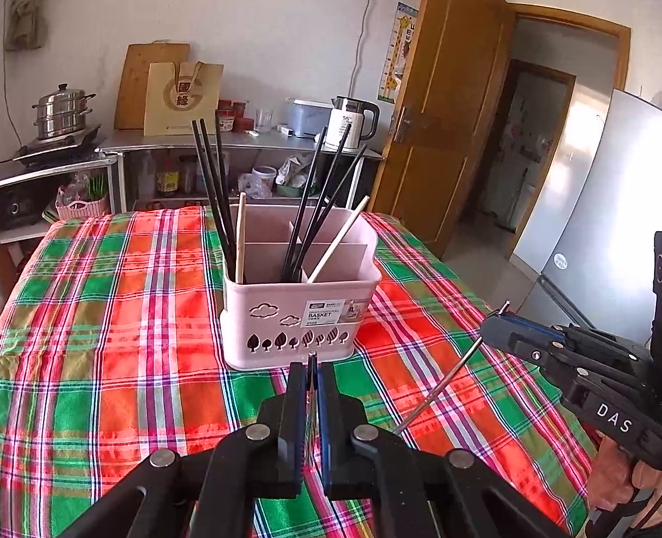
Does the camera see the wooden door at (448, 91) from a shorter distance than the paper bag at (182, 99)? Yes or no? no
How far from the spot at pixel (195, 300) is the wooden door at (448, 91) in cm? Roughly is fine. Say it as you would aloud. one hundred fifty-six centimetres
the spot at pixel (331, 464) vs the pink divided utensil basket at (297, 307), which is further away the pink divided utensil basket at (297, 307)
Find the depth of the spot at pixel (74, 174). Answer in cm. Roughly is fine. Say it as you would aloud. eighty-six centimetres
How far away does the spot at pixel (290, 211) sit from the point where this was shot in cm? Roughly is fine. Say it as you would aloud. thirty-two centimetres
